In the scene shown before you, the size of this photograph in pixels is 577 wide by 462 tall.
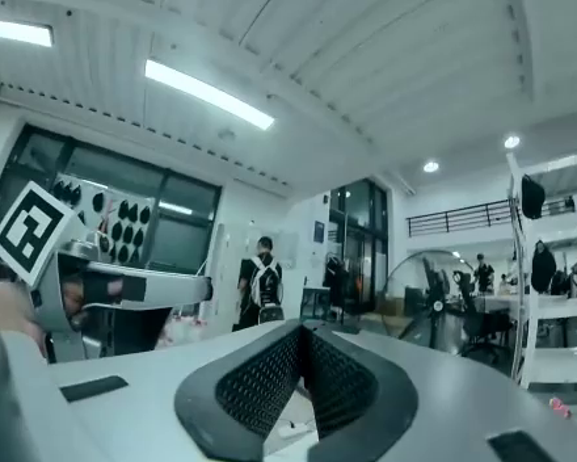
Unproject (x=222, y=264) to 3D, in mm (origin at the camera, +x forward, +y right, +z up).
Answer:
(2536, -869, -439)

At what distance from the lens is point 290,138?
7.898ft

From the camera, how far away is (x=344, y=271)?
3932 mm

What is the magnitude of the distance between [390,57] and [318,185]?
2.191 m

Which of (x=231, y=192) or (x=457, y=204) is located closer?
(x=231, y=192)

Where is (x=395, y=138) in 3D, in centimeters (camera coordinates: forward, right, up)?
(209.9, 130.8, 114.2)

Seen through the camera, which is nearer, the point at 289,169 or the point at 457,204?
the point at 289,169

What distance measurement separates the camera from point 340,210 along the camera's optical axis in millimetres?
5190

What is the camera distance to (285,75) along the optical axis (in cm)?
148.8

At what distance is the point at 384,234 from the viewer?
647.5 cm

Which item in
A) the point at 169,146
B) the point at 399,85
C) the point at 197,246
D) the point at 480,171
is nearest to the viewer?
the point at 399,85

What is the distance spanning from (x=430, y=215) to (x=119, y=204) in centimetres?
855.1

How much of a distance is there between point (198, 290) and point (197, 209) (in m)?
3.328

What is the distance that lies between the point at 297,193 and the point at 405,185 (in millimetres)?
5241

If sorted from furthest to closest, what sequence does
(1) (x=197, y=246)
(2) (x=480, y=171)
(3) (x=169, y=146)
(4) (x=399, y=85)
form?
(2) (x=480, y=171), (1) (x=197, y=246), (3) (x=169, y=146), (4) (x=399, y=85)

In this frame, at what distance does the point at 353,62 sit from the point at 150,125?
2.652m

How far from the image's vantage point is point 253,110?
1547 mm

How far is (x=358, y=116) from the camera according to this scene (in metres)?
1.877

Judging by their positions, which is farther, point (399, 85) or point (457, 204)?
point (457, 204)

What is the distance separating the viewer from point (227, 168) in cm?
308.9

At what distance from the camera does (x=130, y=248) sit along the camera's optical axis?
2469mm

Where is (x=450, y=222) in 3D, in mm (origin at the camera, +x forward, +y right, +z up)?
(5567, 5541, 262)

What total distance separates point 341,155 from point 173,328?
3.131m
